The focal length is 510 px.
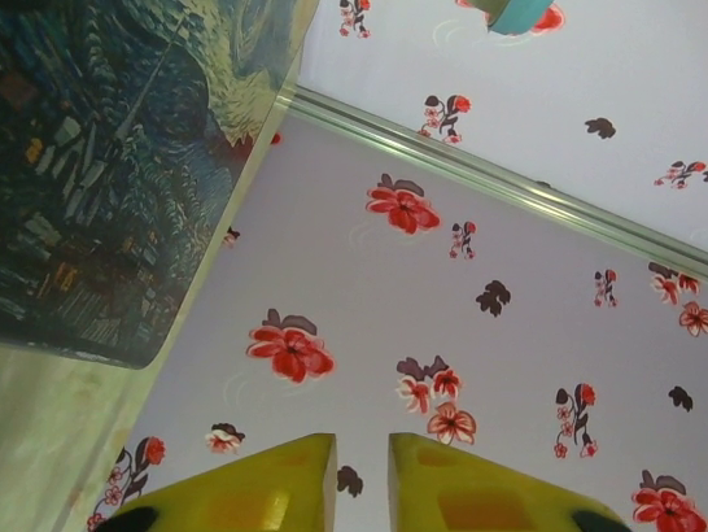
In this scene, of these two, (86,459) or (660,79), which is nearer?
(86,459)

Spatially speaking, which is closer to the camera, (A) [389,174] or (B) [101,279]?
(B) [101,279]

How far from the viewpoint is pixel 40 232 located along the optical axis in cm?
8.1

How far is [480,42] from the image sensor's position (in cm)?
61.3

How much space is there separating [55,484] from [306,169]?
52.7 cm

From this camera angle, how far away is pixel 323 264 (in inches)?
28.96

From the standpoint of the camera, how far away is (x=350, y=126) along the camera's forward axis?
2.603 feet

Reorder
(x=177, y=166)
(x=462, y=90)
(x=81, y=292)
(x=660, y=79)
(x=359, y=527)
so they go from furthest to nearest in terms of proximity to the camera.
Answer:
(x=462, y=90), (x=359, y=527), (x=660, y=79), (x=177, y=166), (x=81, y=292)

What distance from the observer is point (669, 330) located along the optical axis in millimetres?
814

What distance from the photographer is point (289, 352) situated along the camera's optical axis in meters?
0.688

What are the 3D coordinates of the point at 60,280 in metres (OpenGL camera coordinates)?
(-0.054, -0.003, -0.093)

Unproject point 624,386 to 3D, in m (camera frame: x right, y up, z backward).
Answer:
(0.411, -0.182, -0.768)

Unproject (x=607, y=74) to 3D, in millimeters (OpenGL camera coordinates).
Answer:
(300, 226, -597)

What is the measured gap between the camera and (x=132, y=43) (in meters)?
0.087

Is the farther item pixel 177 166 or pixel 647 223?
pixel 647 223

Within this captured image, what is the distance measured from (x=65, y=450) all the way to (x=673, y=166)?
2.548 ft

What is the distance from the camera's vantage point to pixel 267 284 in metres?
0.711

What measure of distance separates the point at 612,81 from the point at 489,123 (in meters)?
0.173

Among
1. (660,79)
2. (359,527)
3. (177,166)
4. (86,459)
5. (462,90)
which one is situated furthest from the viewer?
(462,90)

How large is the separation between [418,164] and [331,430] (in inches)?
16.80

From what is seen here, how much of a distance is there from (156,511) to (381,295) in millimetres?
678

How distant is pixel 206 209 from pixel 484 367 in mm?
633

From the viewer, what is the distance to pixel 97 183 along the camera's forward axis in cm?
9.3
